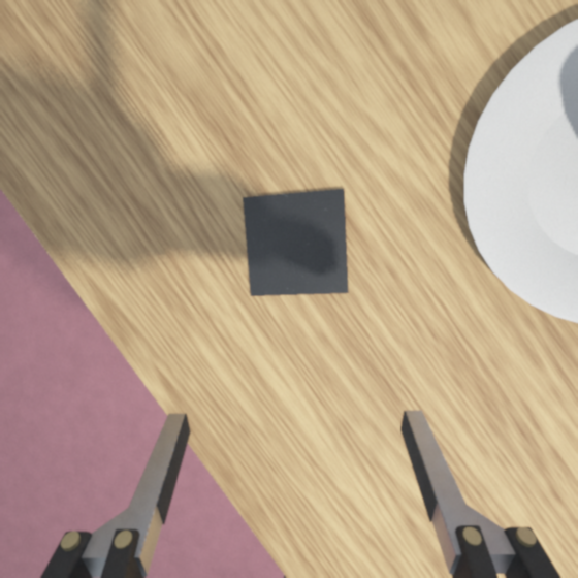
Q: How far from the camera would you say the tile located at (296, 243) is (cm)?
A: Around 24.4cm.
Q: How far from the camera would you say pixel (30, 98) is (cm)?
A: Around 26.7cm.
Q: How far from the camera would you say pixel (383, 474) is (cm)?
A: Around 26.3cm.
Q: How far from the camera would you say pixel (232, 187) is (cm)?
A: Around 25.0cm.
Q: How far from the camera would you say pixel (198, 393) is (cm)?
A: Around 28.0cm.
